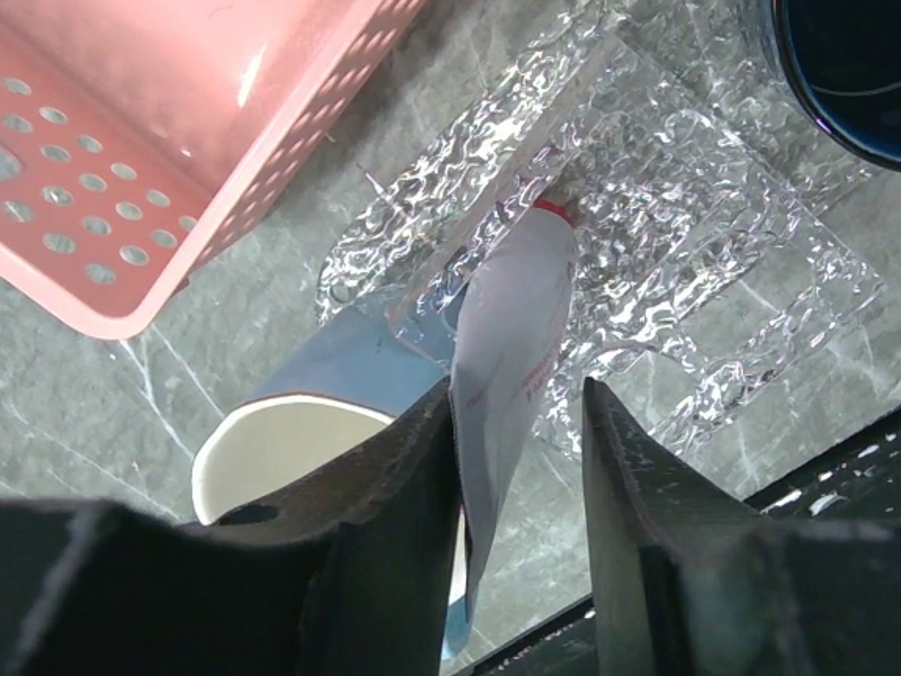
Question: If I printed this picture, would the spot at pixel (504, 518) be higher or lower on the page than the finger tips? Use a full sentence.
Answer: In the picture, the spot at pixel (504, 518) appears lower than the finger tips.

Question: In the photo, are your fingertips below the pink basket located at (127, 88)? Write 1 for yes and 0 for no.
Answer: 1.

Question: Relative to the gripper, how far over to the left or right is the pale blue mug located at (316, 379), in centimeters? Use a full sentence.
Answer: The side-to-side move that centers the gripper on the pale blue mug located at (316, 379) is 5.6 cm to the left.

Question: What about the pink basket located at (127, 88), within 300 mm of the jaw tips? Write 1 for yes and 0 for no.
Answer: 1

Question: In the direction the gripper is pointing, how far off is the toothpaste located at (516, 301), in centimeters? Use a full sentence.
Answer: Depth-wise, along the approach, the toothpaste located at (516, 301) lies in front of the fingers by 1.9 cm.

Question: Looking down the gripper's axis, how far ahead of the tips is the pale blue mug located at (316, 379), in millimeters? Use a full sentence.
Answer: The along-axis distance from the fingertips to the pale blue mug located at (316, 379) works out to 17 mm.

